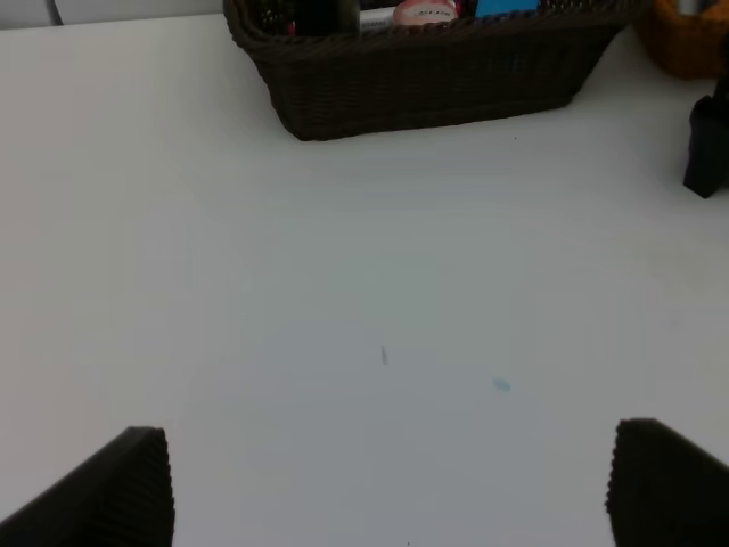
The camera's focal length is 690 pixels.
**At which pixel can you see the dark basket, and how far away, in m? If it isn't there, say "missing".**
(x=433, y=81), 0.486 m

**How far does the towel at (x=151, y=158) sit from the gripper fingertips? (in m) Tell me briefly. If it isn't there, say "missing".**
missing

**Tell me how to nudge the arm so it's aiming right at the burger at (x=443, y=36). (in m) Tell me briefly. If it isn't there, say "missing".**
missing

